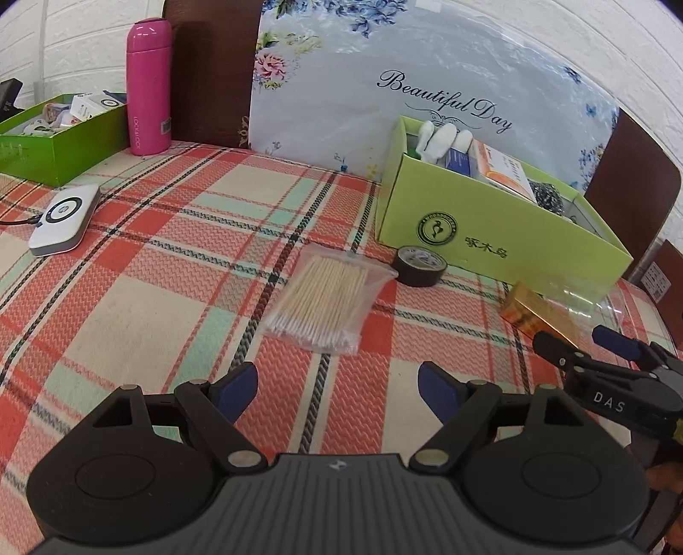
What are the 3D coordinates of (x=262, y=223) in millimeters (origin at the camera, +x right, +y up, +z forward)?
(-66, 58, 272)

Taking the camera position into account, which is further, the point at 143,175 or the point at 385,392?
the point at 143,175

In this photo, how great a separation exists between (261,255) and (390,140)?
0.783ft

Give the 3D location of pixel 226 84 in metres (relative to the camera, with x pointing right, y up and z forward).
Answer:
(-0.148, 0.272, 0.340)

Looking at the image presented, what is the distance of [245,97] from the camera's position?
0.350 meters

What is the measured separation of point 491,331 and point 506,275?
0.076m

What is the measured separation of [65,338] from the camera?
15.1 centimetres

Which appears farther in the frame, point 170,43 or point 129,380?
point 170,43

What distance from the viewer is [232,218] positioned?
0.270 metres

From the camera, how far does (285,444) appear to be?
0.494 ft

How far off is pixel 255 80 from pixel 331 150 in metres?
0.140

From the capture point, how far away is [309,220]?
0.287 m

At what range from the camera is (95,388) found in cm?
13.8

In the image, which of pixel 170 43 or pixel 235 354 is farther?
pixel 170 43

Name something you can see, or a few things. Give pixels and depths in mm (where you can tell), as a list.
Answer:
- darker green box [60,137]
- pink flask [150,86]: 293 mm

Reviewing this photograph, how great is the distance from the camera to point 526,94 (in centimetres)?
28.3

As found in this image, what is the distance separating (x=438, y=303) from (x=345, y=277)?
0.080m

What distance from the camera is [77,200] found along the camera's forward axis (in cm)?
22.0
